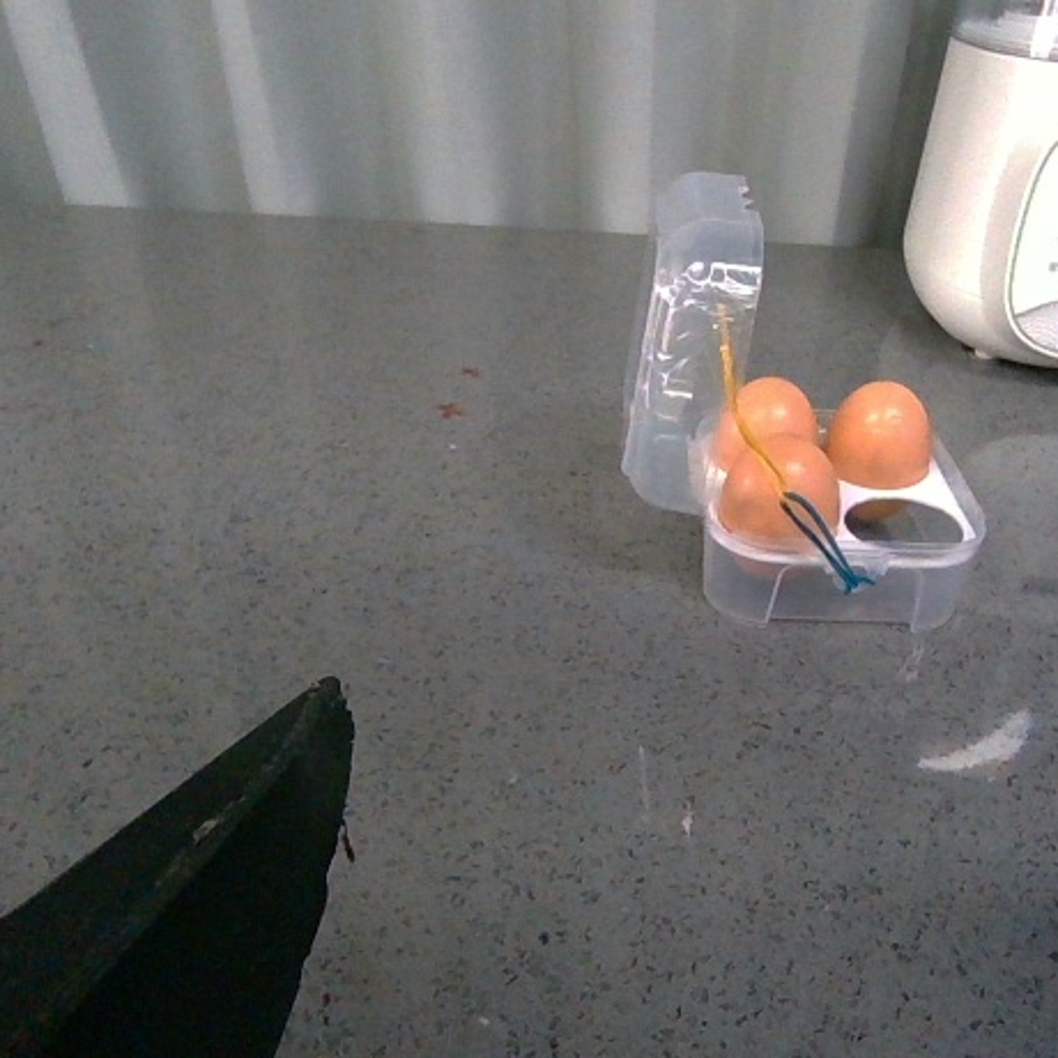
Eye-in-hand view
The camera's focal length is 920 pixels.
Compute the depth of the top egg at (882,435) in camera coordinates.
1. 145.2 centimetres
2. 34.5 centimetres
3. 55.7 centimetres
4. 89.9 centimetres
2
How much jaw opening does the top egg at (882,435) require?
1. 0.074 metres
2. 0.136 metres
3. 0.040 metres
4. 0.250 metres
3
